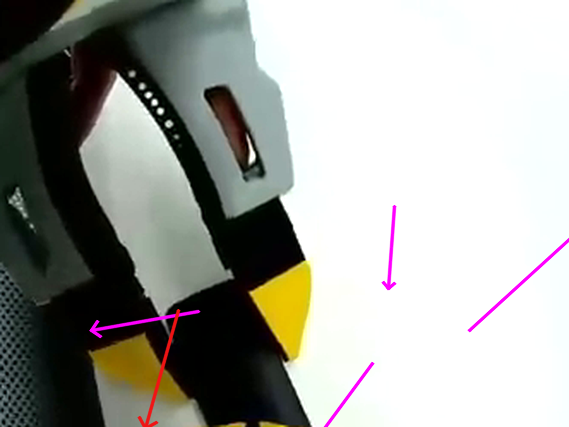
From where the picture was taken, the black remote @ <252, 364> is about 0.128 meters away.
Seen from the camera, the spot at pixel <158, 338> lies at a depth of 0.116 meters.
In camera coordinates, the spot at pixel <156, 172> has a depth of 0.180 meters.
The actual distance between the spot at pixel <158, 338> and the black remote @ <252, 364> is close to 0.037 meters.
